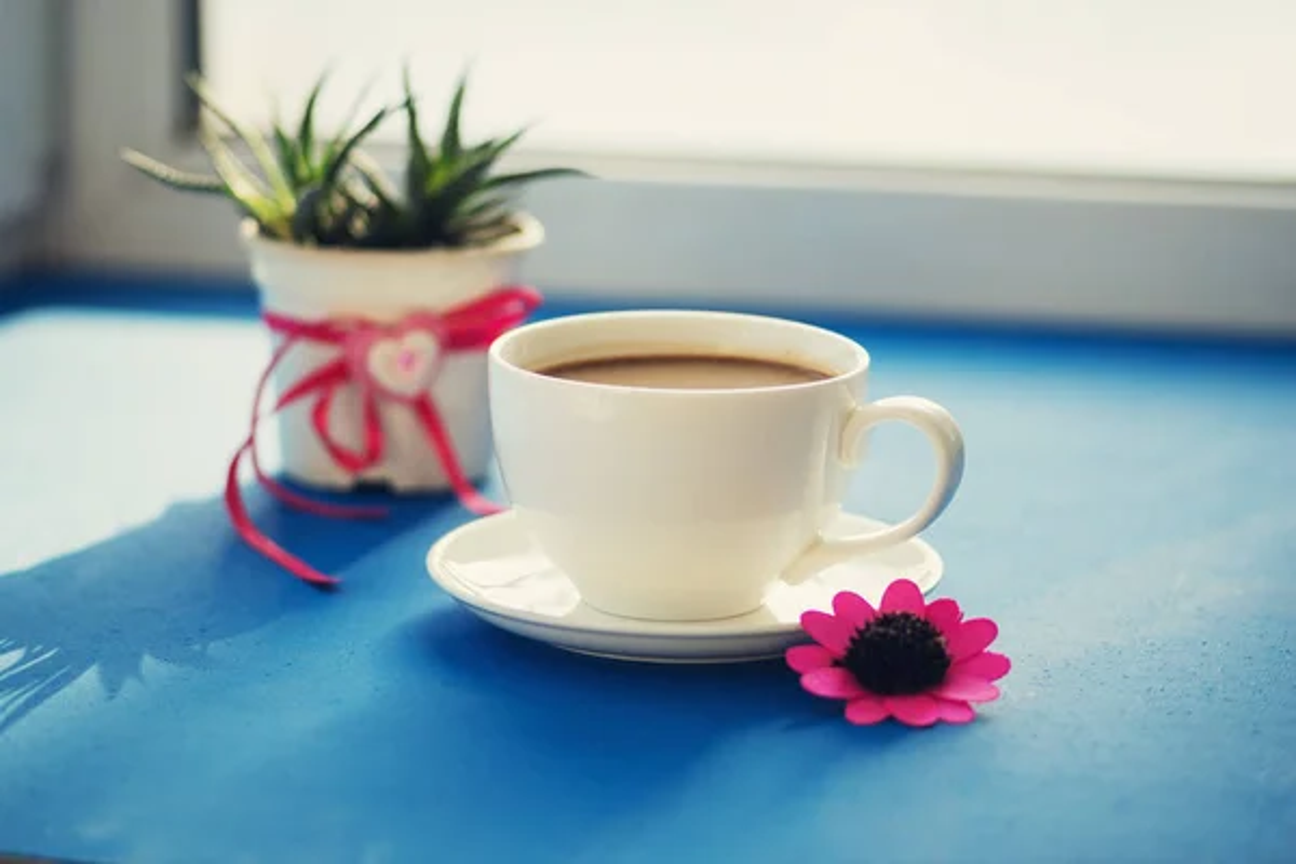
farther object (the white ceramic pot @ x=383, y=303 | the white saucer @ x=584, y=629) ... the white ceramic pot
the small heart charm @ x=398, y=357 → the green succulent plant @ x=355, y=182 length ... 9.3 cm
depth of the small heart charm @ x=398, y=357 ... 92.0 cm
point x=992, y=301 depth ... 122.1 cm
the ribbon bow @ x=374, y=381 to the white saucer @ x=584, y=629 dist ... 18.6 cm
